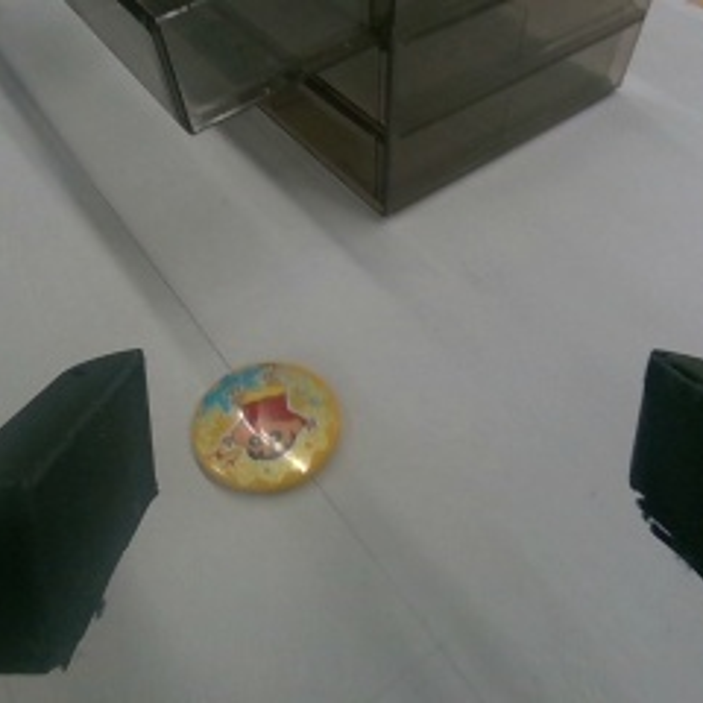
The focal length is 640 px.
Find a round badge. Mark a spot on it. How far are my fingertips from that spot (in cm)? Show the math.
Where the fingertips would meet: at (386, 387), depth ≈ 11.2 cm
Round badge: at (265, 432), depth ≈ 18.6 cm
Forward = object depth − fingertip depth = 18.6 − 11.2 = 7.4 cm
Right of the fingertips ≈ -2.9 cm
Down from the fingertips ≈ 1.7 cm
Distance = √(forward² + right² + down²) = √(7.4² + (-2.9)² + 1.7²) = 8.1 cm
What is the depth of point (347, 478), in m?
0.183
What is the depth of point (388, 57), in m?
0.186
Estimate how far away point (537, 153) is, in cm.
25.8
